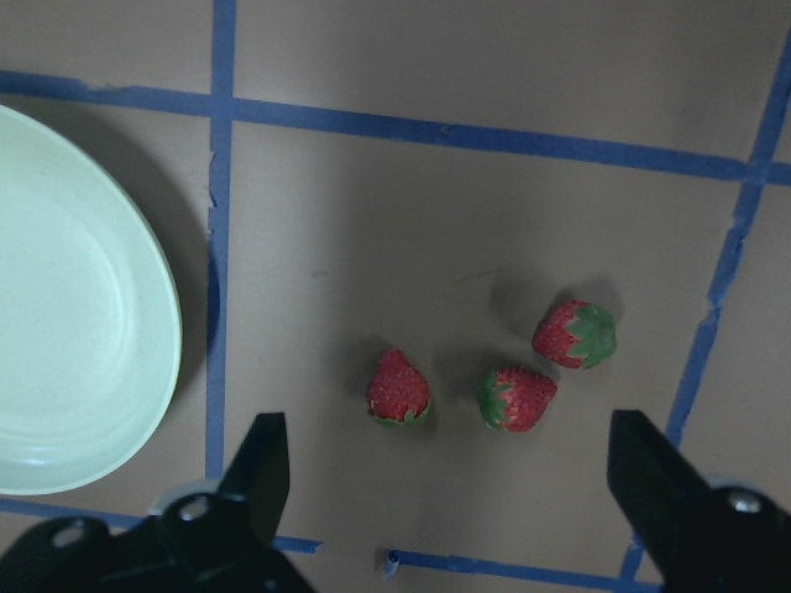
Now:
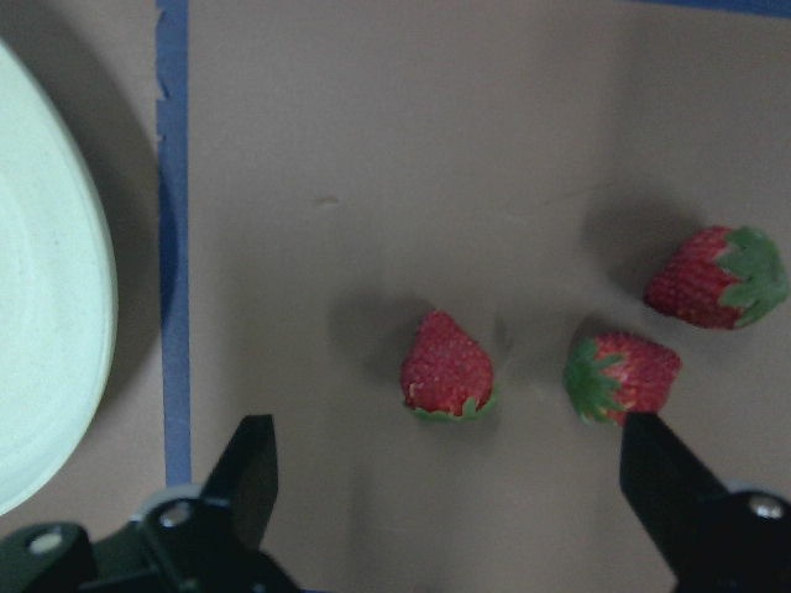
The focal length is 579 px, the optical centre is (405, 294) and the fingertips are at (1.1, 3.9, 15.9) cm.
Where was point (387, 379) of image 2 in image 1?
[359, 395]
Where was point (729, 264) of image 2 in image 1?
[573, 330]
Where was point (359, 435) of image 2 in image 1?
[339, 431]
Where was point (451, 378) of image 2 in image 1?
[397, 397]
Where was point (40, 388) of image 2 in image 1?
[123, 394]
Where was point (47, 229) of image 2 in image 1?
[133, 288]
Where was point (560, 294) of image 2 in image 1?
[476, 340]
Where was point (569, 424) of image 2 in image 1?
[481, 428]
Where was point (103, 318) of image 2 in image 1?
[171, 347]
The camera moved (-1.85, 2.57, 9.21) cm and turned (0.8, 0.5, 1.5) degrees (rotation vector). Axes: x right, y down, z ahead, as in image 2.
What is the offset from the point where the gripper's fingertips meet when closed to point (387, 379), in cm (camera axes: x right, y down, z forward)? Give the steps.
Same point in image 1: (359, 395)
Lens distortion: small
Without the rotation = (359, 395) rotated by (-0.8, -0.5, -1.5) degrees = (357, 405)
Disparity in x = 357 - 387 = -30 px
Pixels from centre = 357 - 405 = -48 px
Depth = (focal length * move right - pixels from centre * move ahead) / disparity = (579 * (-1.85) - (-48) * 9.21) / (-30) = (-1071.15 - (-442.08)) / (-30) = -629.07 / (-30) = 21.0 cm
Right of the camera = (x - centre x) * depth / focal length = (387 - 405) * 21.0 / 579 = -0.7 cm
Down from the camera = (y - centre y) * depth / focal length = (379 - 294) * 21.0 / 579 = 3.1 cm
Offset = (right, down, depth) - fingertips = (-0.7, 3.1, 21.0) - (1.1, 3.9, 15.9) = (-1.8, -0.8, 5.1) cm
Is that point where the fingertips would close? no
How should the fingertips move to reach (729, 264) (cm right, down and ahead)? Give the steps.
Same point in image 1: (573, 330)
Lens distortion: small
Without the rotation = (573, 330) rotated by (-0.8, -0.5, -1.5) degrees = (569, 334)
Disparity in x = 569 - 729 = -160 px
Pixels from centre = 569 - 405 = 164 px
Depth = (focal length * move right - pixels from centre * move ahead) / disparity = (579 * (-1.85) - 164 * 9.21) / (-160) = (-1071.15 - 1510.44) / (-160) = -2581.59 / (-160) = 16.1 cm
Right of the camera = (x - centre x) * depth / focal length = (729 - 405) * 16.1 / 579 = 9.0 cm
Down from the camera = (y - centre y) * depth / focal length = (264 - 294) * 16.1 / 579 = -0.8 cm
Offset = (right, down, depth) - fingertips = (9.0, -0.8, 16.1) - (1.1, 3.9, 15.9) = (7.9, -4.7, 0.2) cm
Is that point where the fingertips would close? no
